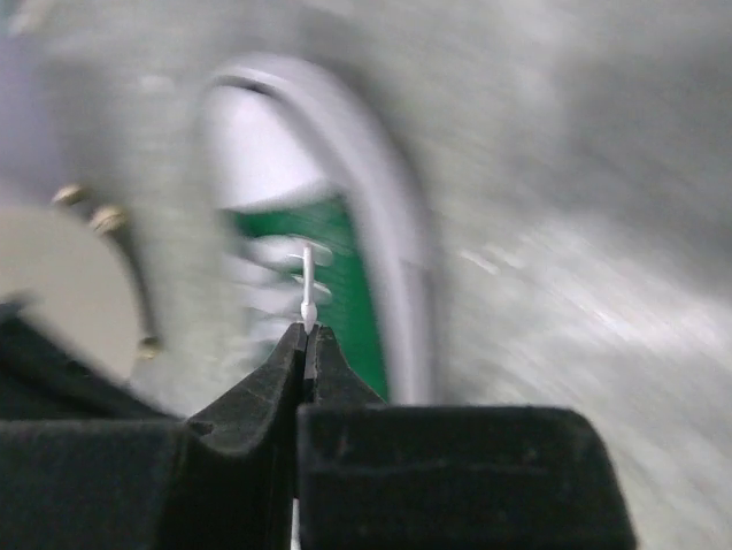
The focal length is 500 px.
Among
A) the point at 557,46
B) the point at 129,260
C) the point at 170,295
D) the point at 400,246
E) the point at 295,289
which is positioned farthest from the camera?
the point at 129,260

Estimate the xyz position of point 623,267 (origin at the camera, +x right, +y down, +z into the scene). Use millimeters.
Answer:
(77, -2, 155)

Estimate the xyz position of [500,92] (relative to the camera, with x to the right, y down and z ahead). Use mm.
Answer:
(44, -60, 166)

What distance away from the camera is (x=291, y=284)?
0.689ft

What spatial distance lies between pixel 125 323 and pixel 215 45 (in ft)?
0.998

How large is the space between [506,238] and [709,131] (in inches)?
2.65

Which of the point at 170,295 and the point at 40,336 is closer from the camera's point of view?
the point at 40,336

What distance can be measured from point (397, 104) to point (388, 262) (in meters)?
0.064

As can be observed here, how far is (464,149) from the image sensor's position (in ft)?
0.598

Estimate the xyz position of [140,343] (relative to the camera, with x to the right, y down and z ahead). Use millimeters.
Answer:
(-230, 70, 493)

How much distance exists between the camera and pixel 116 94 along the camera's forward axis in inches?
16.42

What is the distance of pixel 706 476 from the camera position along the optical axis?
0.515ft

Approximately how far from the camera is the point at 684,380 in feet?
0.500

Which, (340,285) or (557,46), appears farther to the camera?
(340,285)

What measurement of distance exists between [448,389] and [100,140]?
44.5 centimetres

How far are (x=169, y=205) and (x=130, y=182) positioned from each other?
8.9 cm

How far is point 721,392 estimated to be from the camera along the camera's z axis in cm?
14.6

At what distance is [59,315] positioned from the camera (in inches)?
16.79

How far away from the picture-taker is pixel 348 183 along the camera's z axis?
0.604 ft

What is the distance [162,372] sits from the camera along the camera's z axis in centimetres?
57.5

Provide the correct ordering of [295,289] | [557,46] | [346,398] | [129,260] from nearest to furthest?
[346,398], [557,46], [295,289], [129,260]

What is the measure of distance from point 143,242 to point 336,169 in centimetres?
36.3
